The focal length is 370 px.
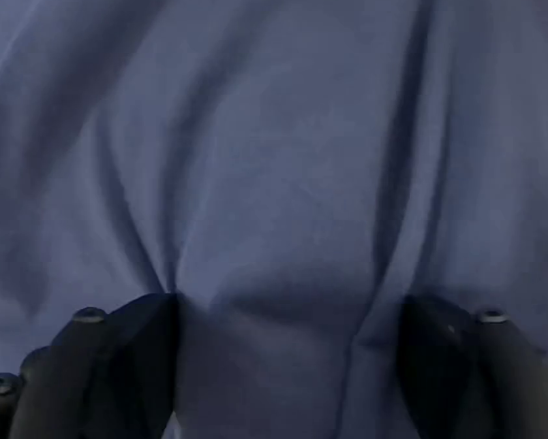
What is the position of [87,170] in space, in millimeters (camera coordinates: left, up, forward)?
(86, 19, 156)

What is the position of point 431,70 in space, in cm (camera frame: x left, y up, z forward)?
(-7.2, 6.6, 14.8)

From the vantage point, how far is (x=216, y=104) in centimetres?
15.1

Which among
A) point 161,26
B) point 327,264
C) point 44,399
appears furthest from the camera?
point 161,26

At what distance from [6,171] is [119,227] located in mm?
71

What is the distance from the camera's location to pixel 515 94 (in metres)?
0.143

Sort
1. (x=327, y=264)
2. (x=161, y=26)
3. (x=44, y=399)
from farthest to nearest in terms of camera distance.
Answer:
(x=161, y=26) > (x=327, y=264) > (x=44, y=399)

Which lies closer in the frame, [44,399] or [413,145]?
[44,399]

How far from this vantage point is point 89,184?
0.155 metres

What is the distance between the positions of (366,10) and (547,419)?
17.2cm

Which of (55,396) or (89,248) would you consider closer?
(55,396)

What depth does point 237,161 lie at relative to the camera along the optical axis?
0.479 feet

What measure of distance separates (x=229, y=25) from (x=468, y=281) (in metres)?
0.154

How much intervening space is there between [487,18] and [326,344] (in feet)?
0.568

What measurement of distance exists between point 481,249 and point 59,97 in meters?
0.204

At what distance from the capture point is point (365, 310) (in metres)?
0.138

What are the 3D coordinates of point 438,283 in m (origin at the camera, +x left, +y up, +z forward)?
(-0.066, -0.028, 0.141)

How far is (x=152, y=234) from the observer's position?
0.149m

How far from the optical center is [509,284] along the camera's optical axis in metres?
0.135

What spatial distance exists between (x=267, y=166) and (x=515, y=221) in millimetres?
108

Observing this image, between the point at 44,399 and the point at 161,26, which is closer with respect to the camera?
the point at 44,399

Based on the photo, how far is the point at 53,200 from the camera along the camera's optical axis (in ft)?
0.518

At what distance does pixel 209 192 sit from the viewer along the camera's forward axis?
146 millimetres
